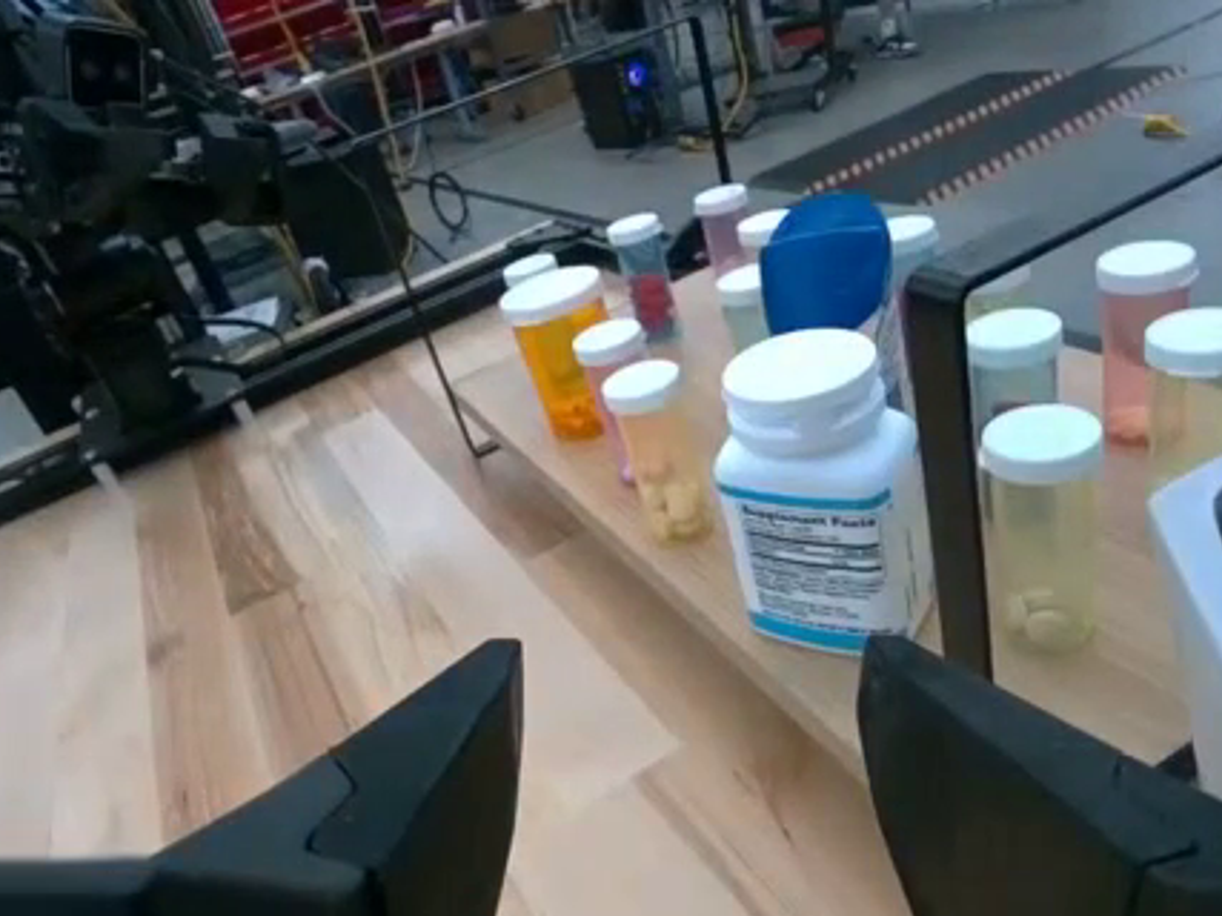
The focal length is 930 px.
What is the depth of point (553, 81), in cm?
609.6
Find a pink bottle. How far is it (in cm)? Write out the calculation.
Position in the image: (1146, 270)
Endpoints: (1147, 241), (1147, 445)
Apparent size = 445 - 241 = 204 px
Real size ~ 6.3 cm
Distance = focal length * real size / apparent size = 930 * 6.3 / 204 = 28.7 cm
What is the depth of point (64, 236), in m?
0.60
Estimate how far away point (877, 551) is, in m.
0.24
